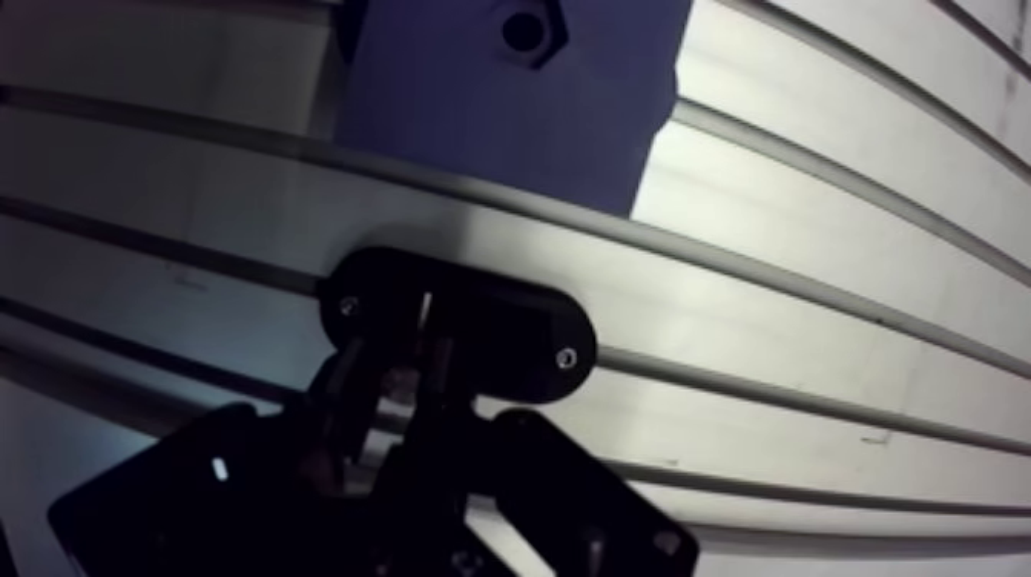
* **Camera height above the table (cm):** 20.9
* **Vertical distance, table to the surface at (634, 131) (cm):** 7.0
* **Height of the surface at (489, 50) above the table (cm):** 7.0
